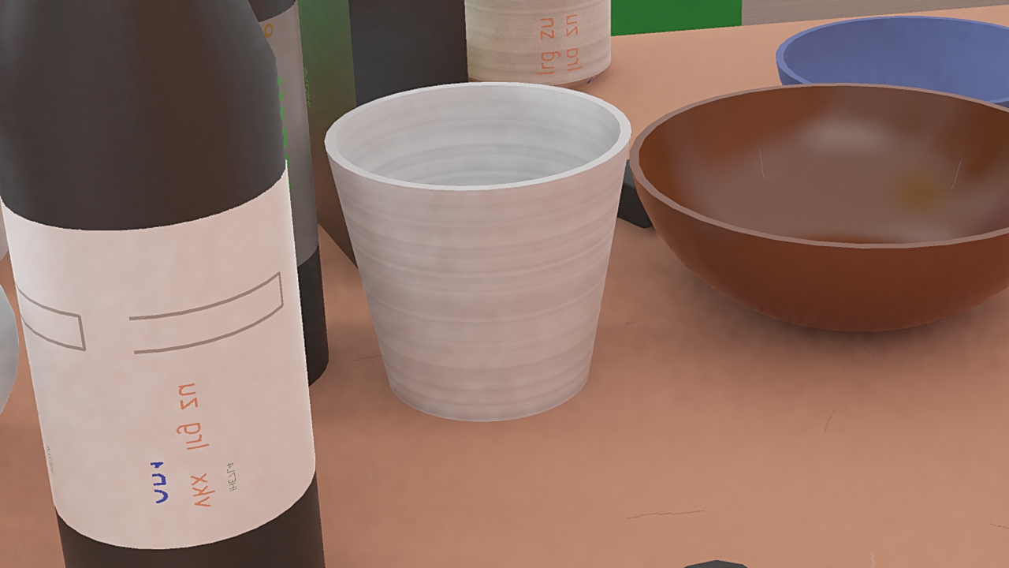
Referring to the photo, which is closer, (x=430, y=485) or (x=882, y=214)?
(x=430, y=485)

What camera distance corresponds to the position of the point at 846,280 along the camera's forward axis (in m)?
0.489

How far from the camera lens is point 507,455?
0.475 m

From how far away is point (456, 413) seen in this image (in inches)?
19.39

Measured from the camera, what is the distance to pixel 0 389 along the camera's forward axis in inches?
14.88

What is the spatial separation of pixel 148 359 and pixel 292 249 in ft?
0.135

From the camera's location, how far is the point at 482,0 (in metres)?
0.731

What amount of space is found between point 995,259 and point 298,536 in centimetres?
22.4

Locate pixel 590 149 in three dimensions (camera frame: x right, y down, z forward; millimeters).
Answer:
(26, -40, 510)

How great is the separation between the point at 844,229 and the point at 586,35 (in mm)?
189

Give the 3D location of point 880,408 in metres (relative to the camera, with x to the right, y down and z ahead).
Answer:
(0.108, 0.036, 0.492)

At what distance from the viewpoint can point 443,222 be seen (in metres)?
0.454

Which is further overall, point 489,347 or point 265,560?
point 489,347

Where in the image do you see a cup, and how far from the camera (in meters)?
[482,255], 0.459 meters

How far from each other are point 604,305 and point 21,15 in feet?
0.876

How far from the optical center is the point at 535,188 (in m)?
0.451

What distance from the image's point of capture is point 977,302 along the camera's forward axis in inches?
20.22

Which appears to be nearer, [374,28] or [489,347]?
[489,347]
